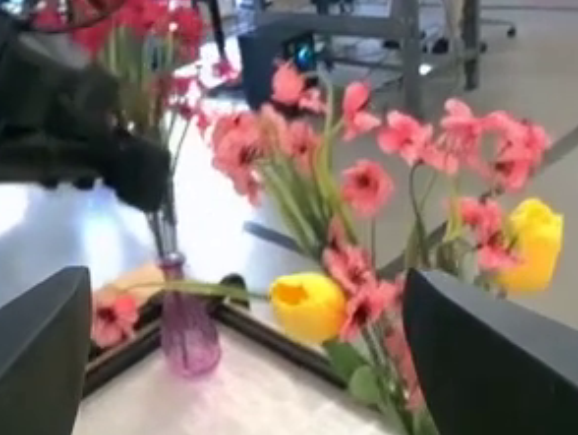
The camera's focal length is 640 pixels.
**Pulling a string tight with the yellow bud flower at 305,294 as the anchor and the purple vase as the far end, which way does it stretch in the image, right or left?
(1) left (2) right**
1

**In pixel coordinates, is x of the yellow bud flower at 305,294 minus x of the purple vase negative or positive?
(1) positive (2) negative**
1

